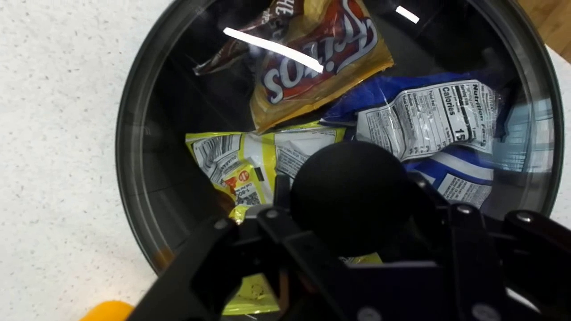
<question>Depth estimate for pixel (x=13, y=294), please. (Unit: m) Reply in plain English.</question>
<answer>The depth of pixel (x=13, y=294) is 0.307 m.</answer>
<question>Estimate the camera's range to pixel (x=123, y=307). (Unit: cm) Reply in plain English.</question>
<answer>Pixel (x=123, y=307) sits 30.3 cm from the camera.</answer>
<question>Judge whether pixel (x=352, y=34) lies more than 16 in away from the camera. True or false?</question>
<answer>false</answer>
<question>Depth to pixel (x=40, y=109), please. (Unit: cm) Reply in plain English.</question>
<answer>The distance between the lens and pixel (x=40, y=109) is 27.3 cm.</answer>
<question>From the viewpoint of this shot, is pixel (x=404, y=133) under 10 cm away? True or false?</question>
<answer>false</answer>
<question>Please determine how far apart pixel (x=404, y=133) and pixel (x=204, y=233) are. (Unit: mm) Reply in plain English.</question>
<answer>The estimated distance from pixel (x=204, y=233) to pixel (x=404, y=133) is 166 mm.</answer>
